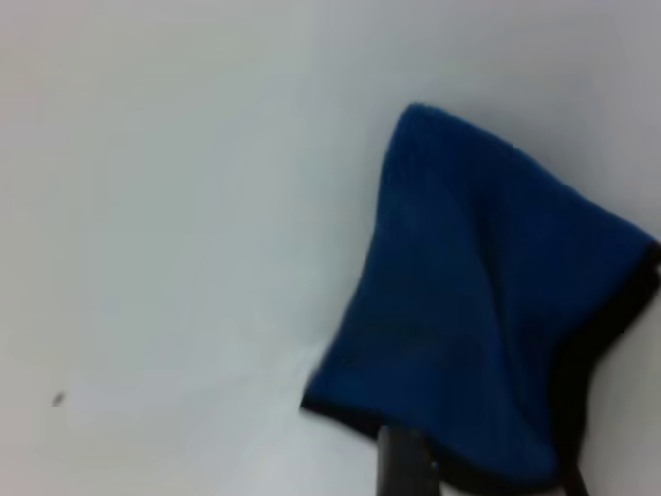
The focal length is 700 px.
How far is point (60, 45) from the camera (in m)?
0.244
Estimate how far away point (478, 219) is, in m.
0.242
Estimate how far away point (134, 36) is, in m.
0.241
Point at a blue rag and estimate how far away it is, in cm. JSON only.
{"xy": [503, 282], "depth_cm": 24.4}
